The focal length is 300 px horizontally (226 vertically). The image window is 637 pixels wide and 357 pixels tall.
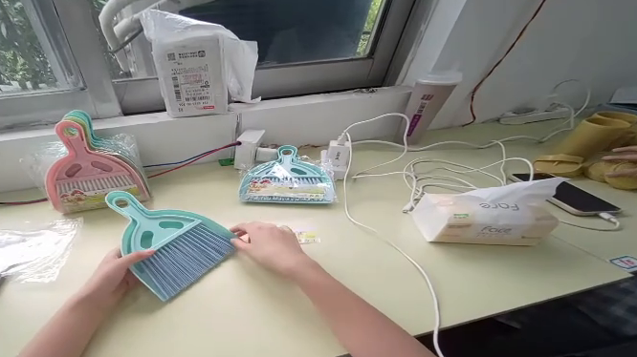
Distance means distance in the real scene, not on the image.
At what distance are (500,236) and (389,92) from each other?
52.6cm

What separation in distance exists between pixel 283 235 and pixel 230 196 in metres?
0.240

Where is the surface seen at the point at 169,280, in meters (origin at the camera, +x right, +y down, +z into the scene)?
(-0.178, 0.163, 0.329)

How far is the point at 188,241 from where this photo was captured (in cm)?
38.8

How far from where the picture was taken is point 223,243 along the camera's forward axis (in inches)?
16.39

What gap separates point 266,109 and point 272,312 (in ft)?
1.842

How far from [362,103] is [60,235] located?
0.754m

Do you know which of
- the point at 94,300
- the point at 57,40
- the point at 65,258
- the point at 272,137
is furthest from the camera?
the point at 272,137

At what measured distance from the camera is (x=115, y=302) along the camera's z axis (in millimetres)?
287

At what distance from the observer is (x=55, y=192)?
431 millimetres

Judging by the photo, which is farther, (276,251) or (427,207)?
(427,207)

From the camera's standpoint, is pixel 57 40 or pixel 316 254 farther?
pixel 57 40

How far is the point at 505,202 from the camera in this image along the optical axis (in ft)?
1.763

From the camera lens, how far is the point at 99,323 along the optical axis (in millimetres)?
250

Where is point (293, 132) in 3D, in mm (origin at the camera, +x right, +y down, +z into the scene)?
(-60, -136, 779)

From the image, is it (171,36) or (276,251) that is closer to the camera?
(276,251)

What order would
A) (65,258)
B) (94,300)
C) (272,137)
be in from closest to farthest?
(94,300), (65,258), (272,137)

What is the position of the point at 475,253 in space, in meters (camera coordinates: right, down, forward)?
(0.219, 0.147, 0.510)

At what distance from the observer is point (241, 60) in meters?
0.623

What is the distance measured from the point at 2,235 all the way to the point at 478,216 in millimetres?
716

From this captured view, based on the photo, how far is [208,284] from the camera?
0.358 m

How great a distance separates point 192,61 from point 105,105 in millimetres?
207

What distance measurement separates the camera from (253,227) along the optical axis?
389 mm
